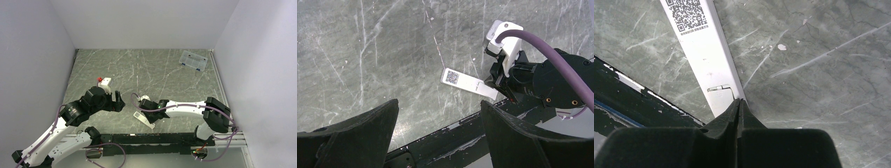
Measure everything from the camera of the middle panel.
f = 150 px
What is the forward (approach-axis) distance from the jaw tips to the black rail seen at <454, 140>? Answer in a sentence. For the fingertips to be even with the black rail seen at <454, 140>, the arm must advance 50 mm.
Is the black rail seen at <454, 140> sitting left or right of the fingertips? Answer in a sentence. The black rail seen at <454, 140> lies to the gripper's right.
